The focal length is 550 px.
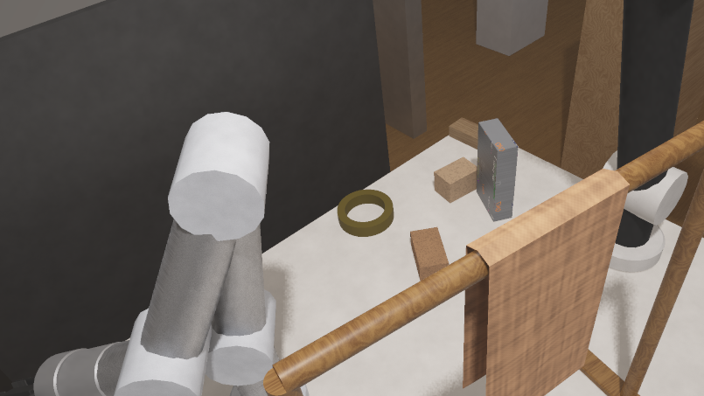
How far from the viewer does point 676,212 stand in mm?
2161

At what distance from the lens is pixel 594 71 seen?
6.721 feet

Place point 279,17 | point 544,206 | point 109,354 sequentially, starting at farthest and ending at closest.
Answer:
1. point 279,17
2. point 109,354
3. point 544,206

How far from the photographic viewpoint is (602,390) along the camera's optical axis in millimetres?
744

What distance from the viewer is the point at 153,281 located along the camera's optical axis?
129.0 cm

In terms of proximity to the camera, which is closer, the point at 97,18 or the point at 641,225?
the point at 641,225

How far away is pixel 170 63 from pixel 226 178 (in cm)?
70.2

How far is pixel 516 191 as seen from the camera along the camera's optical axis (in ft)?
3.48

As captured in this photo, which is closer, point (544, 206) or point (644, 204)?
point (544, 206)

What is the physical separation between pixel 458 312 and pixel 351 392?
210 mm

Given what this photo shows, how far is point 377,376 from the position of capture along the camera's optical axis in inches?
31.76

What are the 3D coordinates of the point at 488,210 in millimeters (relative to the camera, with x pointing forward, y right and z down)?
(1021, 252, 23)

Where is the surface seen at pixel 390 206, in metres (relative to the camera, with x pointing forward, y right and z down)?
(1.038, 0.072, 0.016)

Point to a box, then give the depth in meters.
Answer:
(428, 251), 0.926 meters

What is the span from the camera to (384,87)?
271.5 centimetres

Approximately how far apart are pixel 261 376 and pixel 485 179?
54.2 cm

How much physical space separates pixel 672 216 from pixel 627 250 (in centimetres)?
151.3

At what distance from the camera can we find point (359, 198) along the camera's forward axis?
1.08 metres
